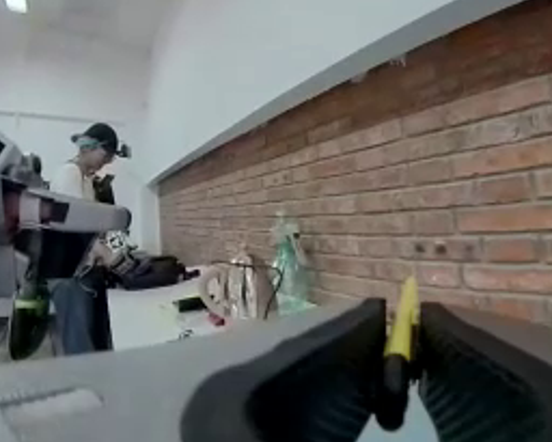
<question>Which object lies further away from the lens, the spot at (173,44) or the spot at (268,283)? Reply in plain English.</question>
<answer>As for the spot at (173,44) and the spot at (268,283), the farther away is the spot at (173,44).</answer>
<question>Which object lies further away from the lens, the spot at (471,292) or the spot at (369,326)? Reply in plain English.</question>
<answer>As for the spot at (471,292) and the spot at (369,326), the farther away is the spot at (471,292).</answer>
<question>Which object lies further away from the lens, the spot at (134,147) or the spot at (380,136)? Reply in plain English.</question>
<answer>As for the spot at (134,147) and the spot at (380,136), the farther away is the spot at (134,147).</answer>
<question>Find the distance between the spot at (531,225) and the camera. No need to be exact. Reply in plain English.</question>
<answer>The spot at (531,225) is at a depth of 0.46 m.</answer>
